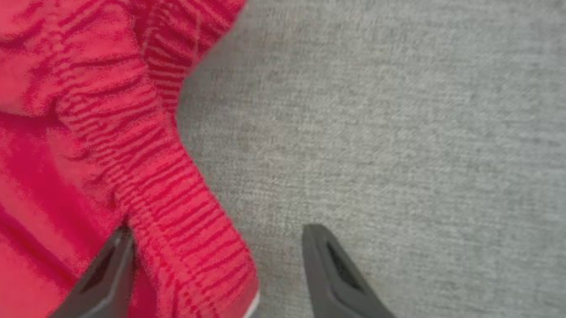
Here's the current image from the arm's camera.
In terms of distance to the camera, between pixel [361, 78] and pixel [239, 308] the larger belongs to pixel [361, 78].
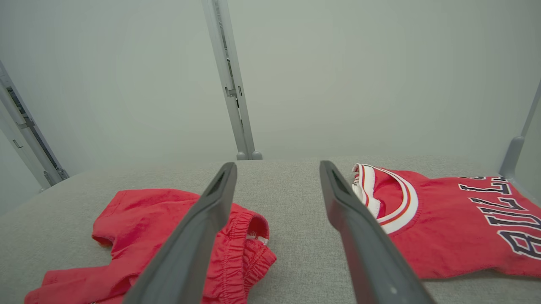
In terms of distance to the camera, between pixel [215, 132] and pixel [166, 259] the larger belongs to pixel [215, 132].
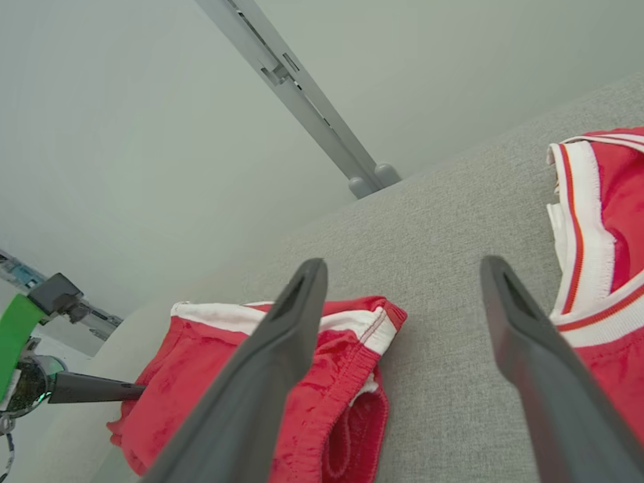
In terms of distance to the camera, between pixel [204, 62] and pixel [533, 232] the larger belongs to pixel [204, 62].
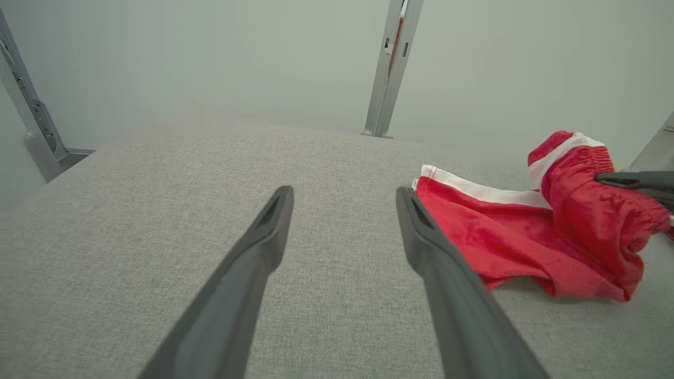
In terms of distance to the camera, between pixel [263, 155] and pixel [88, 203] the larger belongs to pixel [263, 155].
